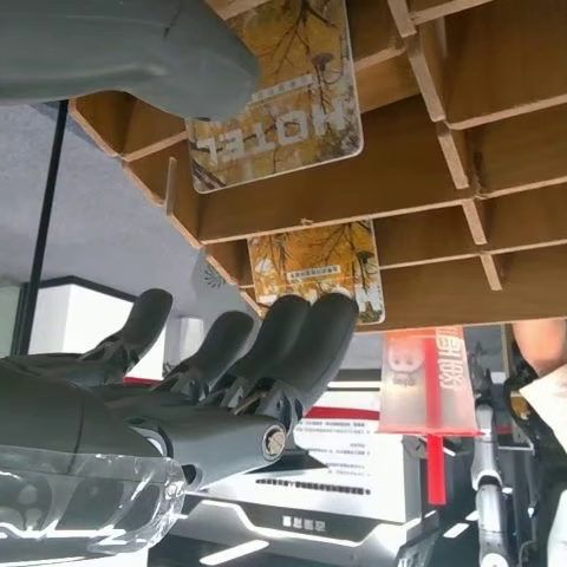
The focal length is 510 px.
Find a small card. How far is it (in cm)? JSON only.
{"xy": [313, 262], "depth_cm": 19.8}
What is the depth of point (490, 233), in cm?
16.9
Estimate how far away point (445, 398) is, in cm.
42.5
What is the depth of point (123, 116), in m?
0.178
